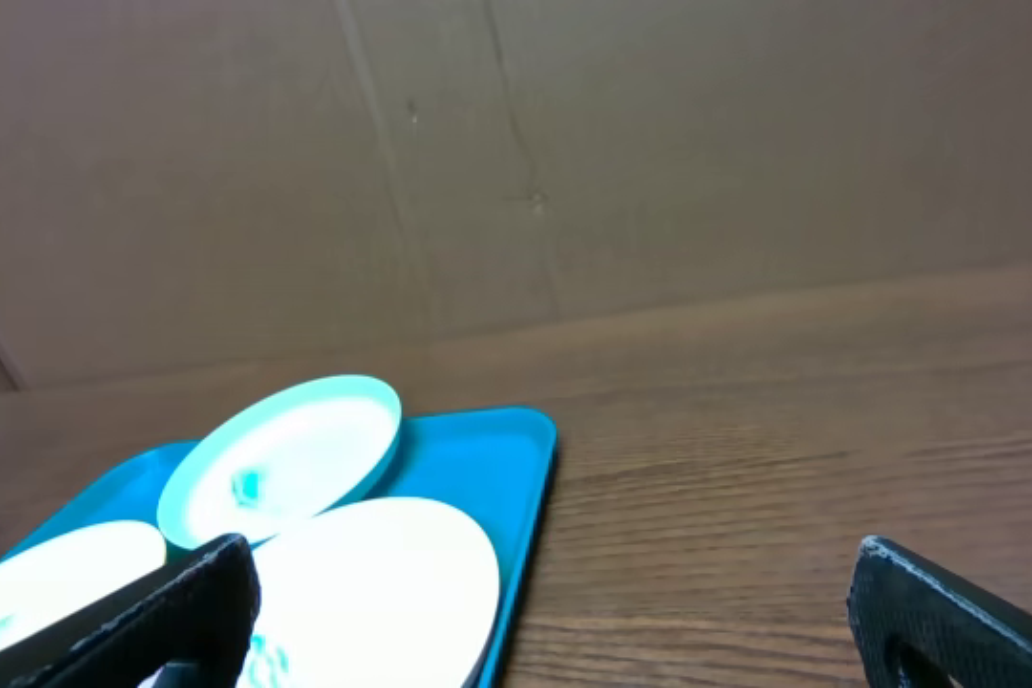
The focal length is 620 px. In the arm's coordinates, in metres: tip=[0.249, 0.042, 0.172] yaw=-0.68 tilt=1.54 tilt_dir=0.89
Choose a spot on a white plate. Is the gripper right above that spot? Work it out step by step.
White plate: at (375, 572)
Spot straight below the gripper: below the image
Error right in the image ≈ -0.148 m
Error up in the image ≈ 0.197 m
Image right, in the arm's axes = (cos(yaw), sin(yaw)) = (cos(-0.68), sin(-0.68)) = (0.778, -0.629)
Image up, in the arm's axes = (-sin(yaw), cos(yaw)) = (0.629, 0.778)
Move = error right × image right + error up × image up = -0.148 × (0.778, -0.629) + 0.197 × (0.629, 0.778) = (0.009, 0.246) m
Target = tip + move = (0.249, 0.042) + (0.009, 0.246) = (0.258, 0.288) m
Distance to move = √(0.009² + 0.246²) = 0.246 m
Lined up (within 0.02 m)? 0.246 ≥ 0.02, so no
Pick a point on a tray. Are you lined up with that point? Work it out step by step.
Tray: at (518, 459)
Spot straight below the gripper: below the image
Error right in the image ≈ -0.067 m
Error up in the image ≈ 0.288 m
Image right, in the arm's axes = (cos(yaw), sin(yaw)) = (cos(-0.68), sin(-0.68)) = (0.778, -0.629)
Image up, in the arm's axes = (-sin(yaw), cos(yaw)) = (0.629, 0.778)
Move = error right × image right + error up × image up = -0.067 × (0.778, -0.629) + 0.288 × (0.629, 0.778) = (0.129, 0.266) m
Target = tip + move = (0.249, 0.042) + (0.129, 0.266) = (0.378, 0.308) m
Distance to move = √(0.129² + 0.266²) = 0.296 m
Lined up (within 0.02 m)? 0.296 ≥ 0.02, so no
